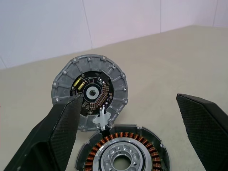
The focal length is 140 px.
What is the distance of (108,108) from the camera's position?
18.0 cm

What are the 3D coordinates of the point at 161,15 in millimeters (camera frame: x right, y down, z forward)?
(261, -387, 757)

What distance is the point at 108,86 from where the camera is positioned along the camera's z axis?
0.176 meters

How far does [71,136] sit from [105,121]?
3.87 inches

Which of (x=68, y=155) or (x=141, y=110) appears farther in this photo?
(x=141, y=110)

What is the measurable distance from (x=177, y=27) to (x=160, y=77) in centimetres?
63.4

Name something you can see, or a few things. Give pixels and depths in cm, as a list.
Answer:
- lid (90, 93): 17.2 cm
- housing (122, 154): 16.2 cm

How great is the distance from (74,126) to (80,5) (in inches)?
24.52

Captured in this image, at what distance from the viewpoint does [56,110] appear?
70 mm

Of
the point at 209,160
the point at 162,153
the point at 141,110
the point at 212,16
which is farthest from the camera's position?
the point at 212,16

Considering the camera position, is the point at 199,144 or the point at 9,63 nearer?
the point at 199,144

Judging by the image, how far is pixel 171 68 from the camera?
378mm

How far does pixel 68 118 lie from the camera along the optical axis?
75mm

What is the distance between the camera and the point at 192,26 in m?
0.843

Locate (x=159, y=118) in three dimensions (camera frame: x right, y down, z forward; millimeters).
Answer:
(72, 50, 221)

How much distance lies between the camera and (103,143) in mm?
170

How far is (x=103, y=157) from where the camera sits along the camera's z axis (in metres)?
0.160

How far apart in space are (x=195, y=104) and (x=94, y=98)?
11.8cm
